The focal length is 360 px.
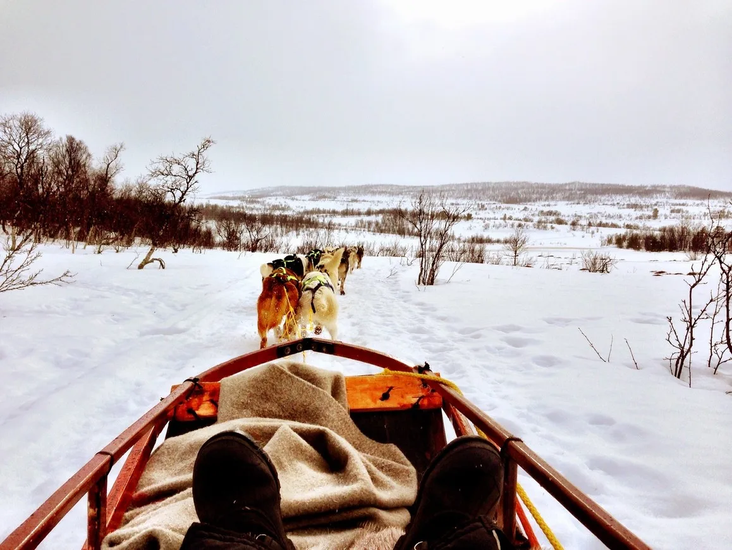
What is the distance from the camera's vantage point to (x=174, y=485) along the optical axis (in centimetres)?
136

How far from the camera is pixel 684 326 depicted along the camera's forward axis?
4.93 metres

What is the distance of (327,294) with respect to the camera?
443cm

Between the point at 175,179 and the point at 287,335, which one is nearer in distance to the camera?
the point at 287,335

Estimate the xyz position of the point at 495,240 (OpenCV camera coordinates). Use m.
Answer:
(9.29, -2.45, 25.77)

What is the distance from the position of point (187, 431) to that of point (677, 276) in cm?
1203

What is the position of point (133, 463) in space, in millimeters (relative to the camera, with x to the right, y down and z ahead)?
(-932, 756, 1438)

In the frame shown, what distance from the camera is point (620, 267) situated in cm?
1248

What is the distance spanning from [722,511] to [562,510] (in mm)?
733

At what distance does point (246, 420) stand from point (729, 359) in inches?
177

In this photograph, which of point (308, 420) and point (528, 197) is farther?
point (528, 197)

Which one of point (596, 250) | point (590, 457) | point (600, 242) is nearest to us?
point (590, 457)

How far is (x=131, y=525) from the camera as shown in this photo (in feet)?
3.78

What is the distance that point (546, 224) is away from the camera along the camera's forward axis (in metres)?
34.5

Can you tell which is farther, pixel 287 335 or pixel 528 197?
pixel 528 197

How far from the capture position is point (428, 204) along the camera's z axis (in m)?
9.23

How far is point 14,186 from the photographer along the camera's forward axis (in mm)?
12070

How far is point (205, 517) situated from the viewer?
1.09 metres

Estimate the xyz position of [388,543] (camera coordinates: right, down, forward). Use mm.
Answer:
(73, 876, 1169)

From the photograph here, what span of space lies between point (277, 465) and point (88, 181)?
69.7ft

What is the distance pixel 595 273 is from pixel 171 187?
38.5 ft

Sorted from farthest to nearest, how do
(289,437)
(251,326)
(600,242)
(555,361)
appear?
1. (600,242)
2. (251,326)
3. (555,361)
4. (289,437)

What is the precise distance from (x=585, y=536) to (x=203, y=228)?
884 inches
